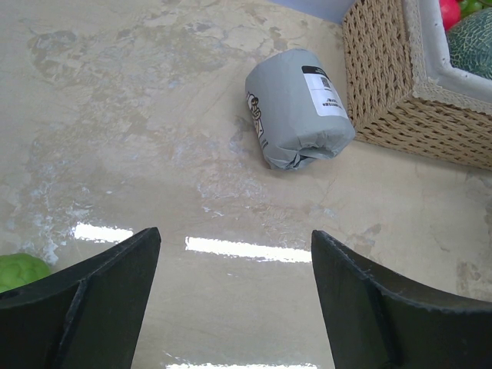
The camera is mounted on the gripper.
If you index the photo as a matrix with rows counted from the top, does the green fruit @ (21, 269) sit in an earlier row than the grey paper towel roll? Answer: no
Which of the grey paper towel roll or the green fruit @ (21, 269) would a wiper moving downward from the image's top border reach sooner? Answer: the grey paper towel roll
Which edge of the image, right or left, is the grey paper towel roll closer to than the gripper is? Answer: right
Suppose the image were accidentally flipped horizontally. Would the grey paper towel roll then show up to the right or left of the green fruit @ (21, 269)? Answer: left
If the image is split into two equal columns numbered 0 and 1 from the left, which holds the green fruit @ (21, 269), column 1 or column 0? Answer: column 0
